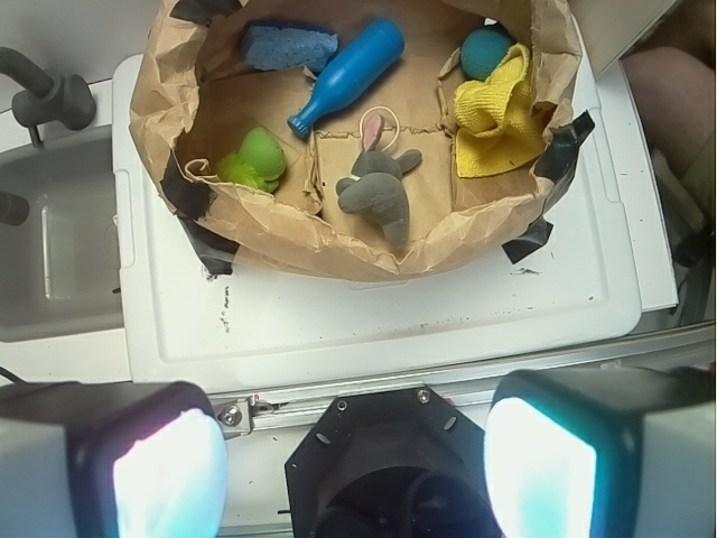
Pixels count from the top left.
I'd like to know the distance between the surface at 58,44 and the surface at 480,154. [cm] Around 35.2 centimetres
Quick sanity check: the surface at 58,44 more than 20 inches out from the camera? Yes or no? No
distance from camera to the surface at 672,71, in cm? Around 44.3 centimetres
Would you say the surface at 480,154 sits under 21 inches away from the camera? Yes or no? Yes
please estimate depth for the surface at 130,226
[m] Around 0.299 metres
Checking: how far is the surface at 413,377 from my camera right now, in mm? Around 280 millimetres
